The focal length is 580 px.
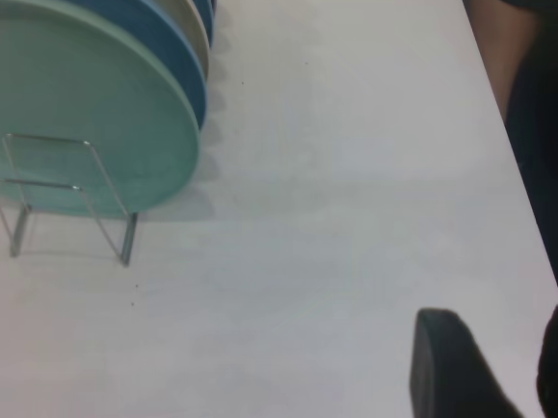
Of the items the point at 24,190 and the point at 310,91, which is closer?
the point at 24,190

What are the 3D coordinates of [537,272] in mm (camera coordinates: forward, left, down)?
(481, -208, 51)

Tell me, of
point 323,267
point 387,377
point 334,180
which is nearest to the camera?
point 387,377

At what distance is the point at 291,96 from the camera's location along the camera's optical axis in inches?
21.90

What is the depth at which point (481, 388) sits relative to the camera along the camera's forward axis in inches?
3.72

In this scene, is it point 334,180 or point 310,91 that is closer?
point 334,180

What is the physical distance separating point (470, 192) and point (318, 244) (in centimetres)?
14.6

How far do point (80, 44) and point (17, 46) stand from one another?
4.0 centimetres

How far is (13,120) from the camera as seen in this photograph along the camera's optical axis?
0.400 meters

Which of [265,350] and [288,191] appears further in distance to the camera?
[288,191]

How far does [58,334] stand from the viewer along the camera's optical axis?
42.2cm

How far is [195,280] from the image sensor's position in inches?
17.81

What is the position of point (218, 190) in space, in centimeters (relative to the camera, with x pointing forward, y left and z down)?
(49.7, 5.2, -1.6)

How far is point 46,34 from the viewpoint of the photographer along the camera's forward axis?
33.1 centimetres

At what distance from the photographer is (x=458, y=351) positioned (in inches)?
4.14

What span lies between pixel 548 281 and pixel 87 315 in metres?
0.360

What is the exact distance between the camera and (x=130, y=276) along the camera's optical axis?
1.475ft

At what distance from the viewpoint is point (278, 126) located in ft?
1.760

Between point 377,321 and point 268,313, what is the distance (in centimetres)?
8.3

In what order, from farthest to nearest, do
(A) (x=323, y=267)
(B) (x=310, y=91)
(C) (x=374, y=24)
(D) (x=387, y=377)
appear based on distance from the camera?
(C) (x=374, y=24), (B) (x=310, y=91), (A) (x=323, y=267), (D) (x=387, y=377)

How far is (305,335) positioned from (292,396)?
0.045m

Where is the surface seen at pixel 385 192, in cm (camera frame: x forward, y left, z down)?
(50.9, -9.2, -1.5)

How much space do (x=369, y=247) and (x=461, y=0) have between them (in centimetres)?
33.1
